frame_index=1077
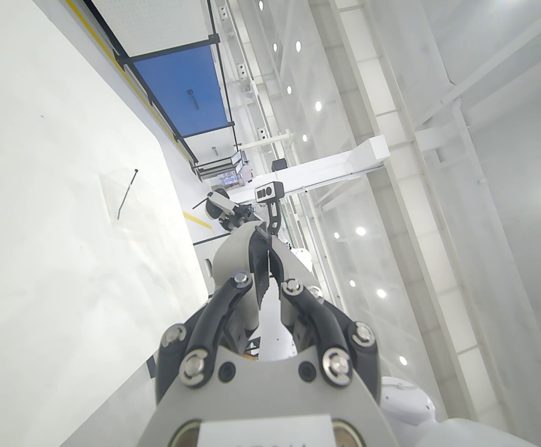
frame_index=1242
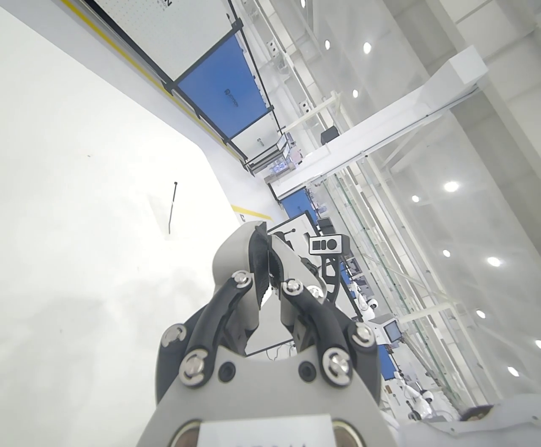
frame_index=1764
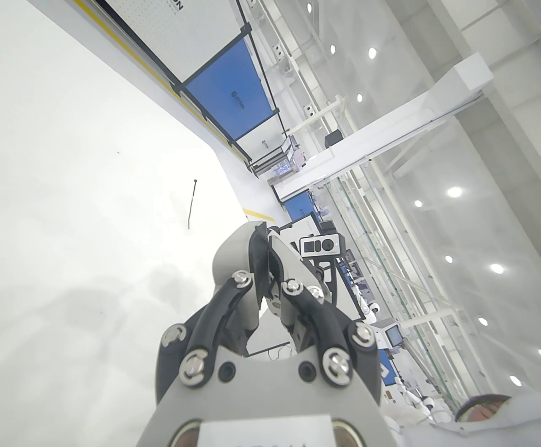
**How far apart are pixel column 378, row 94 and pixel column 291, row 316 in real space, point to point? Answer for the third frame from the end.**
3.82 m

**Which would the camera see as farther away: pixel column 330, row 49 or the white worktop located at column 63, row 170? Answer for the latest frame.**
Pixel column 330, row 49

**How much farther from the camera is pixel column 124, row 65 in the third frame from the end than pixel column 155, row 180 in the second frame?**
1.18 m

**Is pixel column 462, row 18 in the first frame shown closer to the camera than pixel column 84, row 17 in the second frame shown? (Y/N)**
N

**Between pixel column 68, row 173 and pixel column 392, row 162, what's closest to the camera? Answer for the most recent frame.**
Pixel column 68, row 173

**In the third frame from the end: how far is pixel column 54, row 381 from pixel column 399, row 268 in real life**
3.90 m

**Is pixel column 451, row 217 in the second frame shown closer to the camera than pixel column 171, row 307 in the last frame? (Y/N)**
N

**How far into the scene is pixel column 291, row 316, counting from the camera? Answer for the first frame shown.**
0.09 m

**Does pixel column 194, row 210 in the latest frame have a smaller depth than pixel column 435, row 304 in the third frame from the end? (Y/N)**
Y

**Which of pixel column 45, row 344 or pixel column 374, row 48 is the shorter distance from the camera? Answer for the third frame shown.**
Pixel column 45, row 344

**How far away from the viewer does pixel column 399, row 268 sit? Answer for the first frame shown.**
3.15 m

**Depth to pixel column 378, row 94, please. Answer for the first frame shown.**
2.84 m

